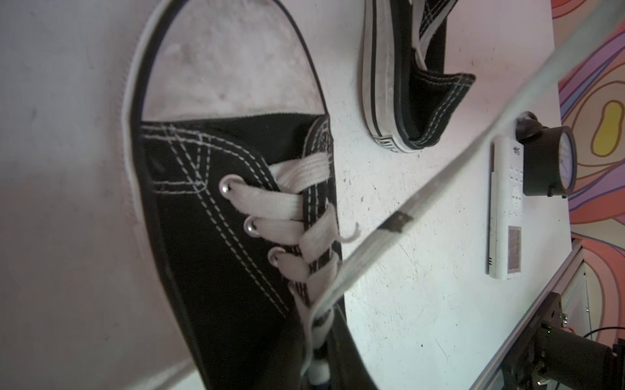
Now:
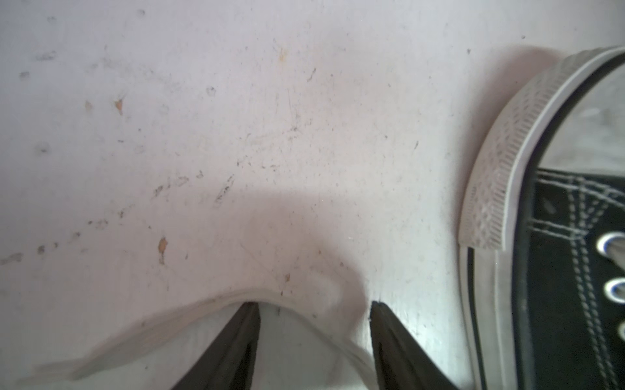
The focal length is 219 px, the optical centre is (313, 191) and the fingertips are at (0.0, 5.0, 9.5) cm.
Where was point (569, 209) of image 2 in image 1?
[179, 163]
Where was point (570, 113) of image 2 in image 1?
[158, 52]
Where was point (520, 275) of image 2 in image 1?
[158, 243]
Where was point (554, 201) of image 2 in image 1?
[160, 158]
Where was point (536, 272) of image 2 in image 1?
[171, 234]
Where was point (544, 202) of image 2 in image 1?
[152, 161]
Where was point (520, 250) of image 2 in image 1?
[152, 217]
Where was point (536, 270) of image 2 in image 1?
[170, 233]
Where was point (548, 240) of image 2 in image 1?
[172, 200]
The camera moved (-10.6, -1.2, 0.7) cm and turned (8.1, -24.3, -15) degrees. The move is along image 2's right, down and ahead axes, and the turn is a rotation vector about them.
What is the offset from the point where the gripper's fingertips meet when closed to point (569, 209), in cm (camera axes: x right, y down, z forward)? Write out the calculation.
Same point in image 1: (179, 163)
Lens distortion: small
Without the rotation = (179, 163) rotated by (-8.1, 24.3, 15) degrees = (292, 178)
Parallax in x = 292 - 569 = -277 px
Pixels from centre = 292 - 313 = -21 px
Depth = (focal length · move right - pixels from centre · move ahead) / parallax = (219 · (-10.6) - (-21) · 0.7) / (-277) = (-2321.4 - (-14.7)) / (-277) = -2306.7 / (-277) = 8.3 cm
Right of the camera = (x - centre x) · depth / focal length = (569 - 313) · 8.3 / 219 = 9.7 cm
Down from the camera = (y - centre y) · depth / focal length = (209 - 191) · 8.3 / 219 = 0.7 cm
From the fingertips = (right, down, depth) - fingertips = (9.7, 0.7, 8.3) - (0.0, 5.0, 9.5) = (9.7, -4.3, -1.2) cm
If I closed now, would that point be between the fingertips? no
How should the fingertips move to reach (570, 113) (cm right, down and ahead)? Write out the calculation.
Same point in image 1: (158, 52)
Lens distortion: small
Without the rotation = (158, 52) rotated by (-8.1, 24.3, 15) degrees = (303, 91)
Parallax in x = 303 - 570 = -267 px
Pixels from centre = 303 - 313 = -10 px
Depth = (focal length · move right - pixels from centre · move ahead) / parallax = (219 · (-10.6) - (-10) · 0.7) / (-267) = (-2321.4 - (-7)) / (-267) = -2314.4 / (-267) = 8.7 cm
Right of the camera ≈ 10.3 cm
Down from the camera ≈ -2.9 cm
From the fingertips = (right, down, depth) - fingertips = (10.3, -2.9, 8.7) - (0.0, 5.0, 9.5) = (10.3, -7.9, -0.8) cm
If I closed now, would that point be between the fingertips? no
